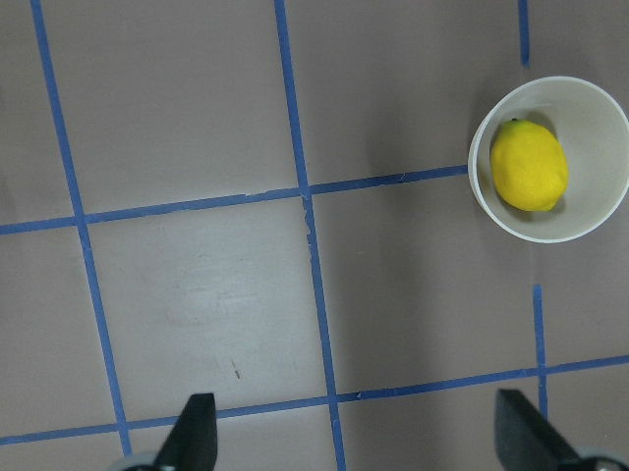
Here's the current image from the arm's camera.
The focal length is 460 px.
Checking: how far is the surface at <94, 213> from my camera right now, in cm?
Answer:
48.1
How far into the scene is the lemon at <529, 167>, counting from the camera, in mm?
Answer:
426
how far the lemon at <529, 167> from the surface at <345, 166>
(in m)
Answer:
0.177
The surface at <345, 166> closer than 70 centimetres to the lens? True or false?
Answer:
true
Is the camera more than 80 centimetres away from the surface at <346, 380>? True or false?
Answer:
false
